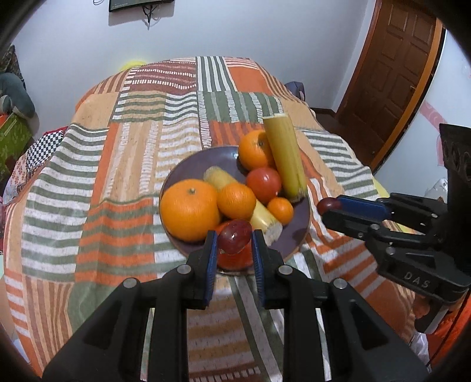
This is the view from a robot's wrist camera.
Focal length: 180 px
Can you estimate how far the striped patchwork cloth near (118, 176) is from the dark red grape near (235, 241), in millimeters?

221 mm

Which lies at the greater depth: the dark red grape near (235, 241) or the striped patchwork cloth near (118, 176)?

The striped patchwork cloth

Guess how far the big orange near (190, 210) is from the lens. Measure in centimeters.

16.3 cm

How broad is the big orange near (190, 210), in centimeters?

5.7 cm

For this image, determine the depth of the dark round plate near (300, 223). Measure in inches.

8.4 in

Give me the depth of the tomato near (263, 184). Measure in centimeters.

21.3 cm

